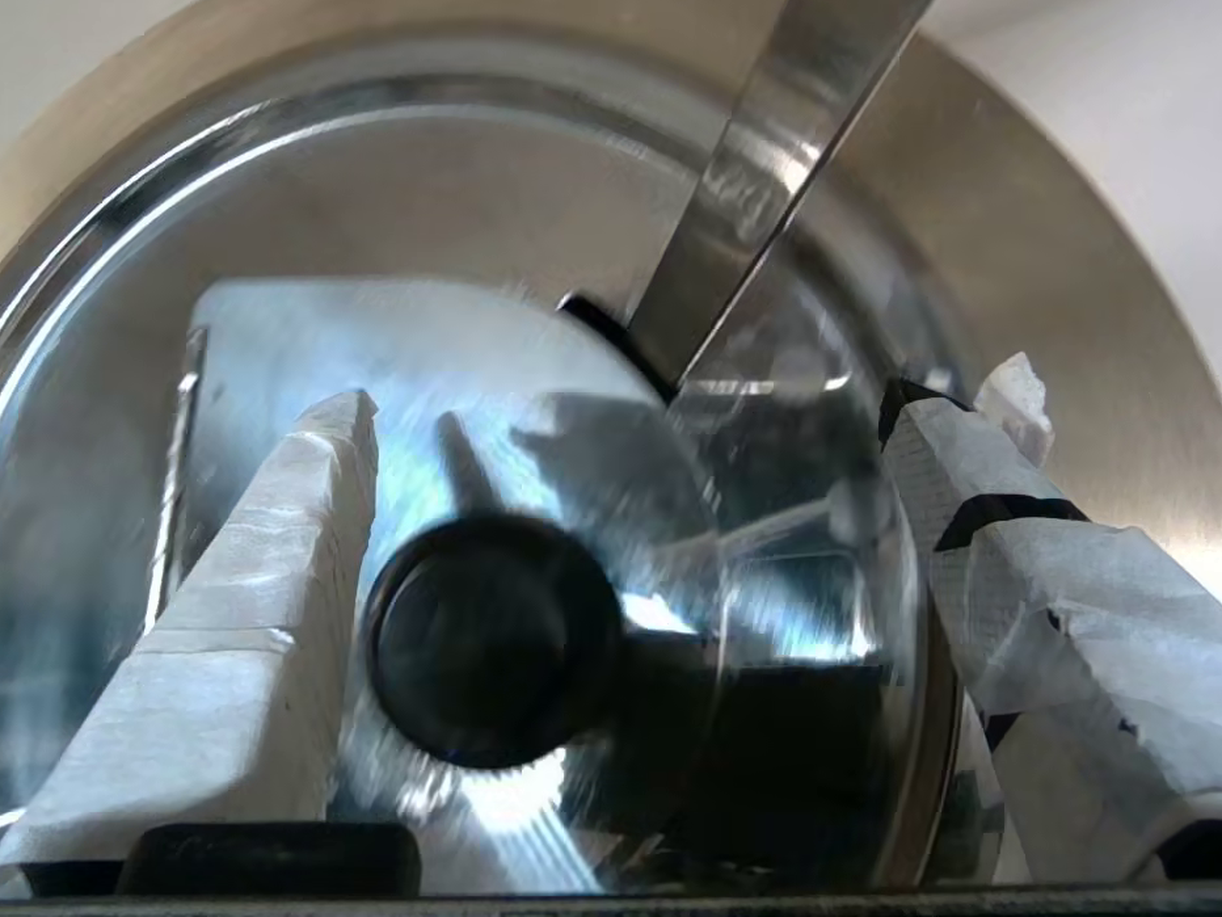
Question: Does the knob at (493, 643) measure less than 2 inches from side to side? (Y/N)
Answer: Y

